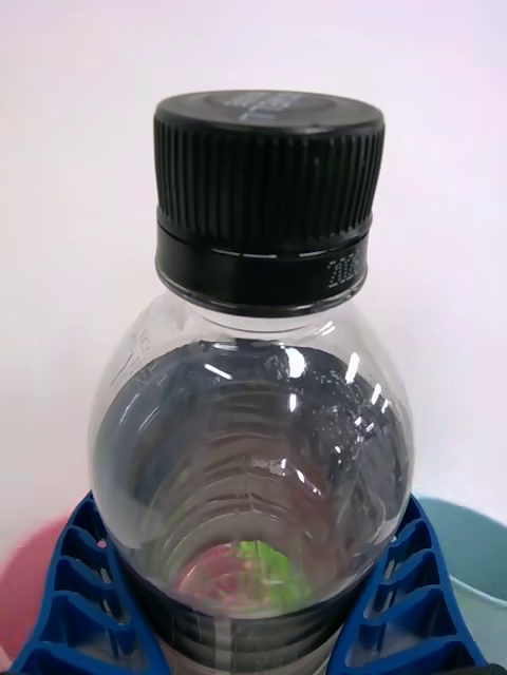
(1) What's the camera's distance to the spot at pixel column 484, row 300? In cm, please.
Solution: 45.8
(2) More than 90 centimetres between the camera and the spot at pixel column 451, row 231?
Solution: no
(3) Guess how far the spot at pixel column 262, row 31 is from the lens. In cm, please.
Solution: 34.9
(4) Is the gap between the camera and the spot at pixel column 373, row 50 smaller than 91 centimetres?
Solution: yes
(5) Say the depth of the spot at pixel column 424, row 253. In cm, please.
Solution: 41.9
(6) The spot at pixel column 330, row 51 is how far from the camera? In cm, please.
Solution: 36.5
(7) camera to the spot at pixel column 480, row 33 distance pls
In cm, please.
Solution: 39.8
